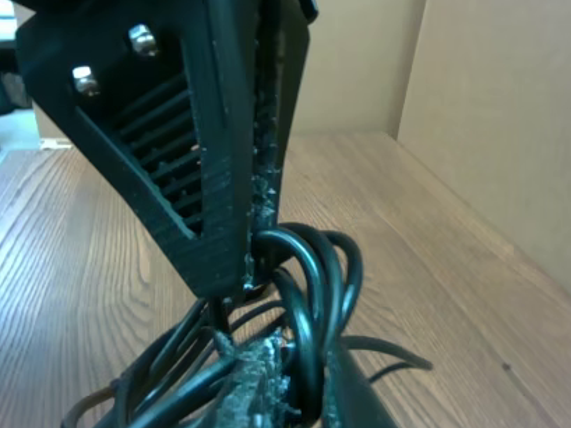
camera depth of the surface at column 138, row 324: 52.4 centimetres.
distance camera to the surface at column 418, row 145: 95.4 centimetres.
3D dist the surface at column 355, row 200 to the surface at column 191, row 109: 69.6 centimetres.
